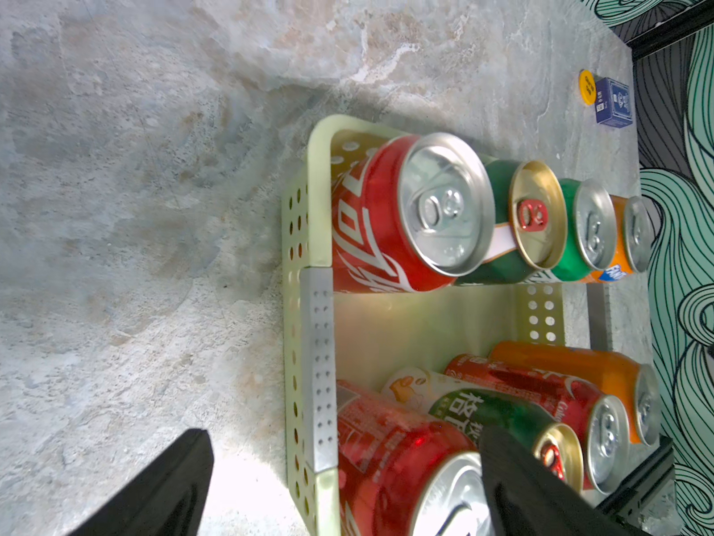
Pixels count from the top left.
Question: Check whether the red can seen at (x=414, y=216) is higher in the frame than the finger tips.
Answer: Yes

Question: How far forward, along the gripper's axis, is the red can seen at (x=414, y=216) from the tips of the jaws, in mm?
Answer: 48 millimetres

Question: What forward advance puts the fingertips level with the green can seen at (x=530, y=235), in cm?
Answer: 7.9 centimetres

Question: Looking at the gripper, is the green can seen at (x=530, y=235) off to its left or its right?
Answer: Right

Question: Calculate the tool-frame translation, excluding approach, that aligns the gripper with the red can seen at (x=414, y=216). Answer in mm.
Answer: Right: 26 millimetres, up: 55 millimetres

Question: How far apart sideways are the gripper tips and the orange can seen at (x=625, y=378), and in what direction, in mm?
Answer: Right: 193 millimetres

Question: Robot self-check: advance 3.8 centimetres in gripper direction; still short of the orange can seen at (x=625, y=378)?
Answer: Yes

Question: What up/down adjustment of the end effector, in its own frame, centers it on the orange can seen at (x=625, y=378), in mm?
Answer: Down: 65 millimetres

